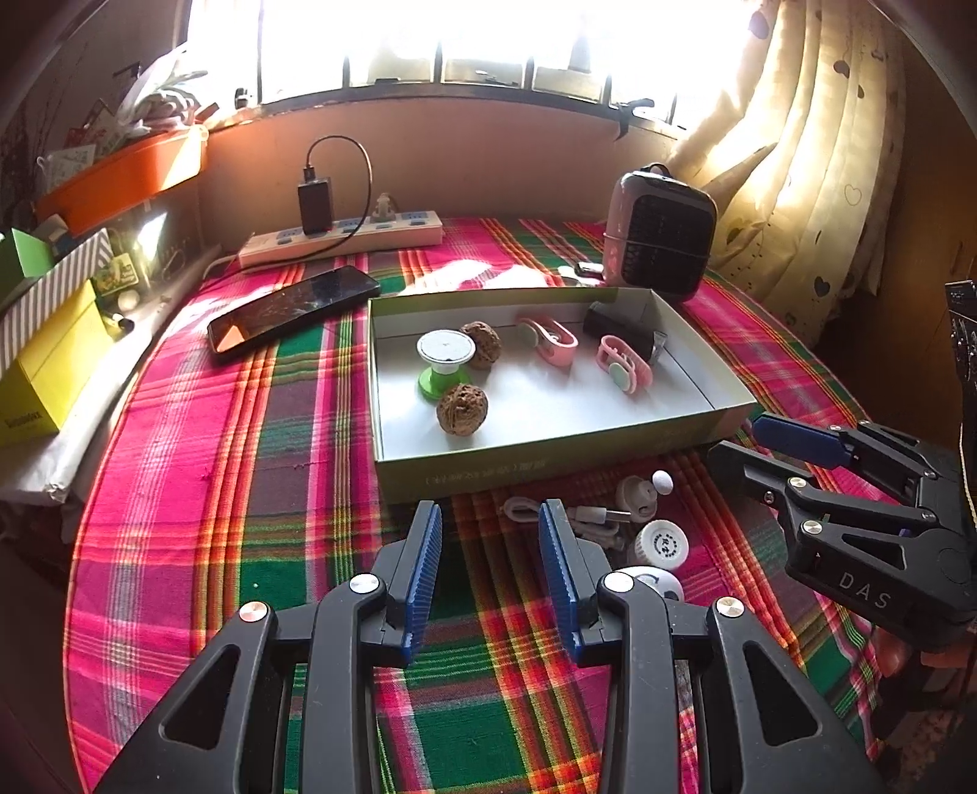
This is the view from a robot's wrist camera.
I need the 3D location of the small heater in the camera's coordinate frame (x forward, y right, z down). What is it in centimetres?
[30.2, 16.5, -18.6]
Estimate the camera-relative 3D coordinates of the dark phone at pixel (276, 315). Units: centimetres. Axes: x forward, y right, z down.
[27.6, -18.0, -8.5]
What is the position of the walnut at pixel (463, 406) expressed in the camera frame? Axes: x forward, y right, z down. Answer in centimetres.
[19.9, -1.3, -0.5]
